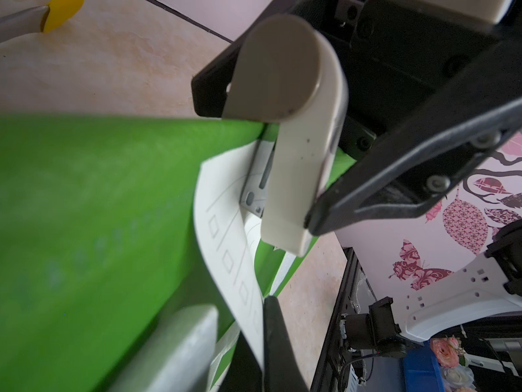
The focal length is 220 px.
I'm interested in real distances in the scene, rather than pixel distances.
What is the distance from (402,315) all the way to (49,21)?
0.651 meters

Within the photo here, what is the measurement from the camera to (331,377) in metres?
0.430

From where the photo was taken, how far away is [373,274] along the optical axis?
0.781m

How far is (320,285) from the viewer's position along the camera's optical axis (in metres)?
0.531

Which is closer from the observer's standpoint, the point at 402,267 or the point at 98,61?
the point at 98,61

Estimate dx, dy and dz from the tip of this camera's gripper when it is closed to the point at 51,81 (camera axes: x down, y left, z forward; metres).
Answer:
(-0.162, 0.224, 0.130)

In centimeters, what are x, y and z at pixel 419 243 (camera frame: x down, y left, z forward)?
(13.9, -49.4, 69.0)

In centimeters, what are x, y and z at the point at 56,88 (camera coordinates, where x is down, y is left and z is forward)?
(-10.9, 22.0, 22.9)

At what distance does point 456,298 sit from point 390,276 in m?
0.455

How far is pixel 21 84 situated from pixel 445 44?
33.1 centimetres

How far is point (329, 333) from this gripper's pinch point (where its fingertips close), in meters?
0.468

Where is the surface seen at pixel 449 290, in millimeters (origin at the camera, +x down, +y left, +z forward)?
(140, -297, 351)

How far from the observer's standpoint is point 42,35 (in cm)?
23.6

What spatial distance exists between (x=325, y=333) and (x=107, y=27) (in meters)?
0.636

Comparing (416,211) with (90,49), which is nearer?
(416,211)

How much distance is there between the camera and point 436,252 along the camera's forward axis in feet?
2.206

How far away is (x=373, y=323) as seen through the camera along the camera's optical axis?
0.467 meters

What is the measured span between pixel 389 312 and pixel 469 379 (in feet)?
1.622

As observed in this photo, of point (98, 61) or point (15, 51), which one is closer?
point (15, 51)

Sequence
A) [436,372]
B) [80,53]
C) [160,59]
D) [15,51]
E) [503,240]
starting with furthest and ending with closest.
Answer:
[436,372]
[160,59]
[503,240]
[80,53]
[15,51]

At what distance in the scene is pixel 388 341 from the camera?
43.2 centimetres

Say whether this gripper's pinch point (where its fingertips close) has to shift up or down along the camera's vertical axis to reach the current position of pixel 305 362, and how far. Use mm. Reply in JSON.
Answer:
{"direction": "down", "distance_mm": 223}

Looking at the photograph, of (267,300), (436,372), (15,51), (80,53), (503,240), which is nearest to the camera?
(267,300)

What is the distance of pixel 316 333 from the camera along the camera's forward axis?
44.6 centimetres

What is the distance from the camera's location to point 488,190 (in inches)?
22.78

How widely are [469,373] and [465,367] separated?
0.039 feet

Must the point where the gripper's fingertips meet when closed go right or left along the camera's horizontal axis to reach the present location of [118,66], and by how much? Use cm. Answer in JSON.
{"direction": "left", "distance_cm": 19.9}
